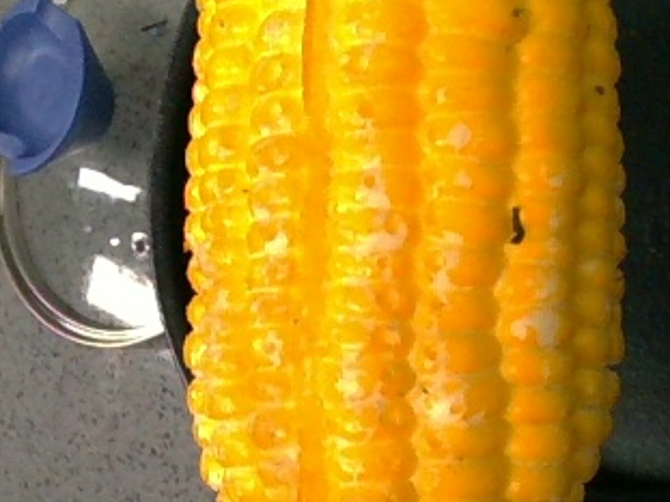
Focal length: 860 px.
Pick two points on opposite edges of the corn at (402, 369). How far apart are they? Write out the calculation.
Actual span ≈ 4.4 cm
Edges: (192, 369), (608, 369)
Span in pixels = 608 − 192 = 416 px
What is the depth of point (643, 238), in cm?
21.7
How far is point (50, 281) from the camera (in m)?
0.350
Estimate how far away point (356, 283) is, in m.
0.079
